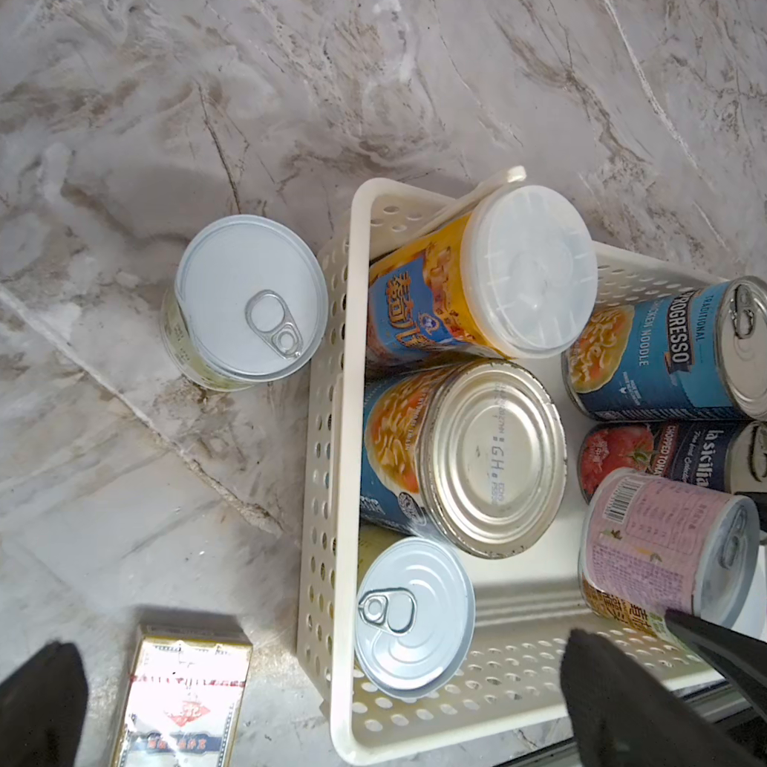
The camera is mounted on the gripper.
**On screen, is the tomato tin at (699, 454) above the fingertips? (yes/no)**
Yes.

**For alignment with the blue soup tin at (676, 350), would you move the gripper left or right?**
Right, judging by the image.

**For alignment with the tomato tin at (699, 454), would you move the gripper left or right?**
Right, judging by the image.

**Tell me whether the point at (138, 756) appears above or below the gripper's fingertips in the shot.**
In the shot, the point at (138, 756) is below the gripper's fingertips.

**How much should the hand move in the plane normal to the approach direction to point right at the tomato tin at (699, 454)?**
Move 0.241 meters right and 0.096 meters down.

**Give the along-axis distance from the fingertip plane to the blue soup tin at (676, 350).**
0.230 meters.

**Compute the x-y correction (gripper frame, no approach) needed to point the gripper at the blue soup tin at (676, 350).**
It's 0.224 meters right and 0.039 meters down.

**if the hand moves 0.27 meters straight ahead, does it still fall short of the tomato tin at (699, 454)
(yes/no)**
No.

